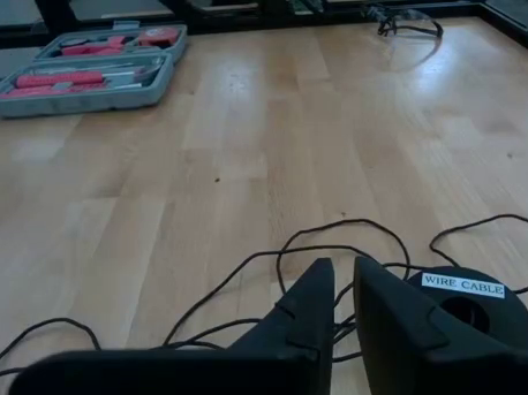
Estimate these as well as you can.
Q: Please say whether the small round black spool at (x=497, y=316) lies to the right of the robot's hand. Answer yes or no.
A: Yes
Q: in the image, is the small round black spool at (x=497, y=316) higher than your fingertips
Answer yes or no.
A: No
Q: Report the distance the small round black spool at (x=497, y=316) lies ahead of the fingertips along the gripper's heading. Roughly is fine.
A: 5 cm
